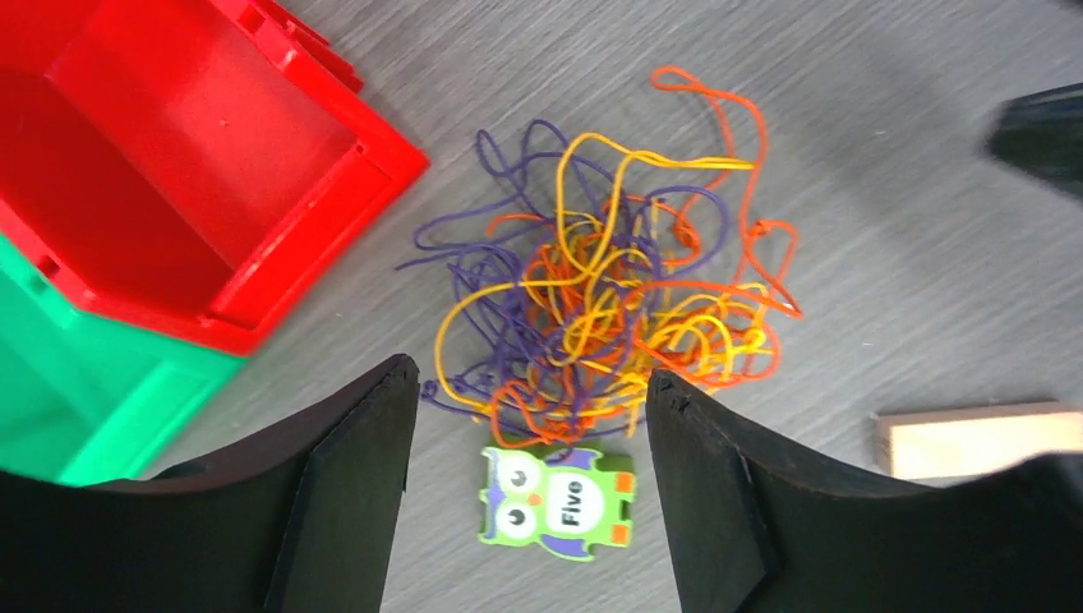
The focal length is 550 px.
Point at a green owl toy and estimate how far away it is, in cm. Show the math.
Pixel: (558, 494)
Opposite edges: (480, 497), (628, 506)
Apparent size = √((628 - 480)² + (506 - 497)²) = 148 px
Actual size ≈ 6.7 cm
Depth = focal length · actual size / apparent size = 550 · 6.7 / 148 = 24.9 cm
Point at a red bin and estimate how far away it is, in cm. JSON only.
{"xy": [204, 165], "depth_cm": 25.9}
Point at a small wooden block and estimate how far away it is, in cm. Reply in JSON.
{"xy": [961, 441], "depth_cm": 22.9}
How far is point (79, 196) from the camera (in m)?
0.22
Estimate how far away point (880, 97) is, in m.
0.23
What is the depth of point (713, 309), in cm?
23.3
